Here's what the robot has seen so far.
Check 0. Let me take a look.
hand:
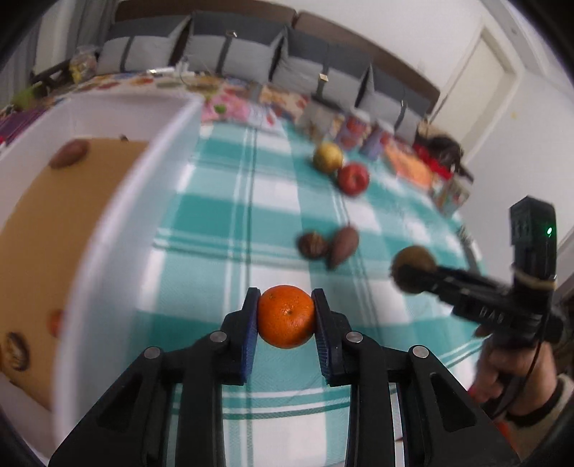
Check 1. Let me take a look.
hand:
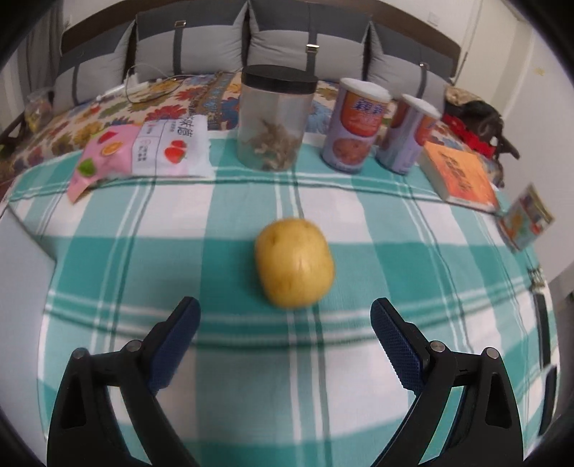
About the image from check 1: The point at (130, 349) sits 6.2 centimetres from the camera.
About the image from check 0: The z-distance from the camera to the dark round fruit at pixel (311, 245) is 29.0 centimetres.
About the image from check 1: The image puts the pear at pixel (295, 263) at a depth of 13.4 centimetres.
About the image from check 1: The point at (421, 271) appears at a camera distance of 20.8 centimetres.
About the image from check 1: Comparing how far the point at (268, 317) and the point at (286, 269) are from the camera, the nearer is the point at (286, 269).
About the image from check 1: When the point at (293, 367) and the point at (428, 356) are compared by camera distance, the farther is the point at (293, 367).
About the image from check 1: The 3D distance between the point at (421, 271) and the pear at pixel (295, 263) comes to 16.3 centimetres.
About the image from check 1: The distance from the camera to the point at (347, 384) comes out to 14.0 centimetres.
